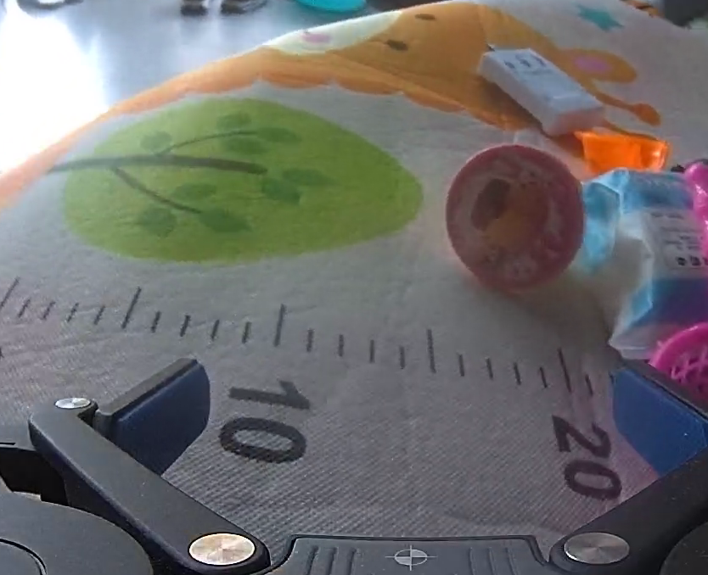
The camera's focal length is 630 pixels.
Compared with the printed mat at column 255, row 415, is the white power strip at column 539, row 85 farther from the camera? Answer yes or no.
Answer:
Yes
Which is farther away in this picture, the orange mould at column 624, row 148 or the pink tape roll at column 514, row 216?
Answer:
The orange mould
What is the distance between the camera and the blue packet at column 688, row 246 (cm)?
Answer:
21.7 cm
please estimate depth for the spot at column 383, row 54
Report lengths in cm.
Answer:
39.7 cm
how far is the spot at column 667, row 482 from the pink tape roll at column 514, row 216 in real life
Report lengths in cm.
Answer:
16.9 cm
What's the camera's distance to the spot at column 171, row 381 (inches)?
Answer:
4.8 in
